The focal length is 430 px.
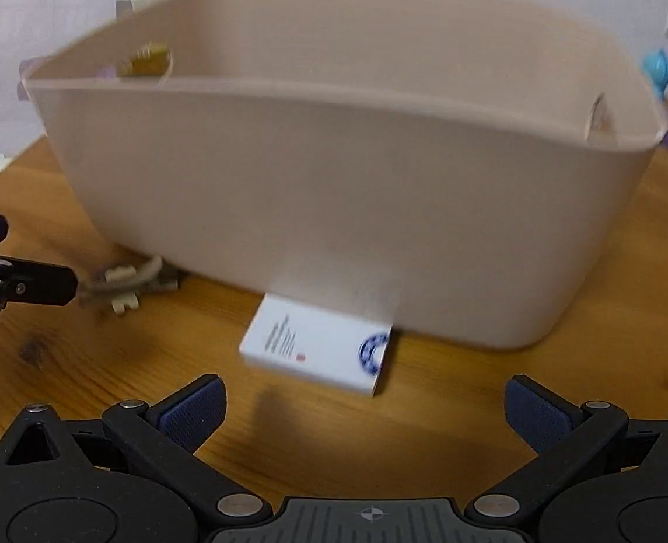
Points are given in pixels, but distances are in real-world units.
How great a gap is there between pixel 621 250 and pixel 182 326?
0.845ft

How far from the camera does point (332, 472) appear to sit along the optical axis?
156mm

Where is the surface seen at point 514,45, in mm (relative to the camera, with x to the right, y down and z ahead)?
(115, -150, 242)

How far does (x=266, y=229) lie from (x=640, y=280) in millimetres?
212

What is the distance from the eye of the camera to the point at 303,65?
12.32 inches

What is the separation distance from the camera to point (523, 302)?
149 mm

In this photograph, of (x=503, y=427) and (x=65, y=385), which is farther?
(x=65, y=385)

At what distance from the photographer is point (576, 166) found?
10.0 centimetres

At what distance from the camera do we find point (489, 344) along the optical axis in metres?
0.18

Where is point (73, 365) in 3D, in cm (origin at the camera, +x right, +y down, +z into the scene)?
(-13.4, 4.7, 19.2)

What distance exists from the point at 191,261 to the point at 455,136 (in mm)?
144

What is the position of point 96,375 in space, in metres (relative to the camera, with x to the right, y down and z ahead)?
(-0.117, 0.050, 0.188)

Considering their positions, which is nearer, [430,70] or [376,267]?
[376,267]

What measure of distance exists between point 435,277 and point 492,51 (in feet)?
0.63

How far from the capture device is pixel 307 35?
0.29m

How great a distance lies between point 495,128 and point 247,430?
5.65 inches

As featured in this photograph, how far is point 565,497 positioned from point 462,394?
0.12 meters

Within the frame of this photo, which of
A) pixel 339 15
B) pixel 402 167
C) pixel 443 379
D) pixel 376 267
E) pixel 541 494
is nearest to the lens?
pixel 541 494

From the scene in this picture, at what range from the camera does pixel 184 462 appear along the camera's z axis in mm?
69

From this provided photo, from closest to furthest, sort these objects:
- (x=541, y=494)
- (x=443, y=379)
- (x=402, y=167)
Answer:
(x=541, y=494), (x=402, y=167), (x=443, y=379)

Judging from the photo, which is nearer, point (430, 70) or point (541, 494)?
point (541, 494)

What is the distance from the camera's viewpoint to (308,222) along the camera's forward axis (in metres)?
0.15

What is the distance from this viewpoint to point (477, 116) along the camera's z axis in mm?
100
